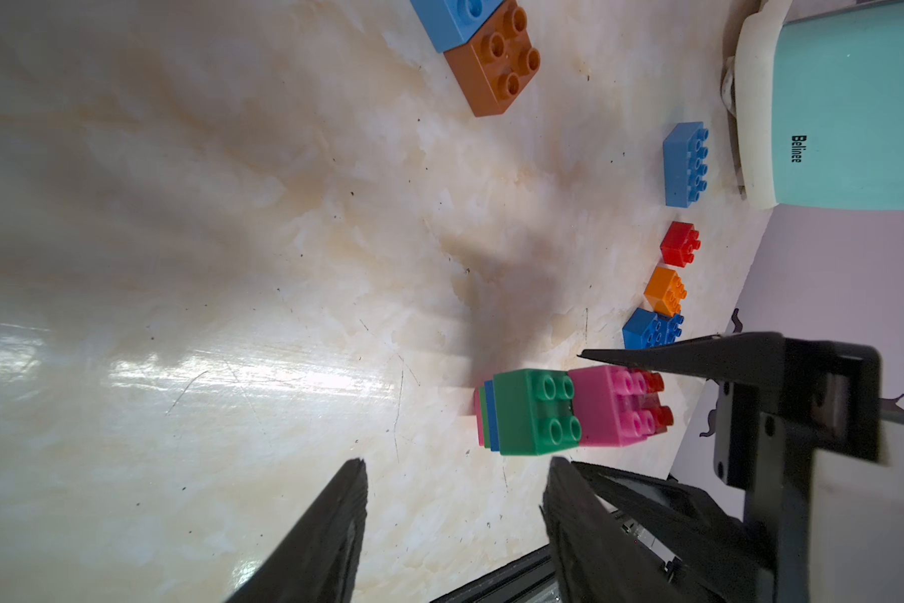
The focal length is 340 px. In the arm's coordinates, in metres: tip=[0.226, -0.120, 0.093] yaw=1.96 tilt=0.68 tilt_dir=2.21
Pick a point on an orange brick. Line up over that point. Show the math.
Orange brick: at (494, 66)
Going straight down, the gripper lands at: (343, 360)
Error right in the picture: about 0.069 m
Error up in the picture: about 0.118 m
Picture right, in the arm's axes = (cos(yaw), sin(yaw)) = (cos(1.96), sin(1.96)) = (-0.379, 0.925)
Picture up, in the arm's axes = (-sin(yaw), cos(yaw)) = (-0.925, -0.379)
Move = error right * picture right + error up * picture up = 0.069 * (-0.379, 0.925) + 0.118 * (-0.925, -0.379) = (-0.135, 0.019) m
New position = tip + move = (0.226, -0.120) + (-0.135, 0.019) = (0.091, -0.101) m
Distance to move = sqrt((-0.135)^2 + 0.019^2) = 0.136 m
Lined up to begin with (within 0.02 m)? 0.136 >= 0.02, so no
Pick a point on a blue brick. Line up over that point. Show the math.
Blue brick: at (685, 152)
Going straight down, the gripper lands at: (343, 360)
Error right in the picture: about 0.299 m
Error up in the picture: about 0.091 m
Picture right, in the arm's axes = (cos(yaw), sin(yaw)) = (cos(1.96), sin(1.96)) = (-0.379, 0.925)
Picture up, in the arm's axes = (-sin(yaw), cos(yaw)) = (-0.925, -0.379)
Move = error right * picture right + error up * picture up = 0.299 * (-0.379, 0.925) + 0.091 * (-0.925, -0.379) = (-0.197, 0.242) m
New position = tip + move = (0.226, -0.120) + (-0.197, 0.242) = (0.029, 0.122) m
Distance to move = sqrt((-0.197)^2 + 0.242^2) = 0.312 m
Lined up to begin with (within 0.02 m)? 0.312 >= 0.02, so no
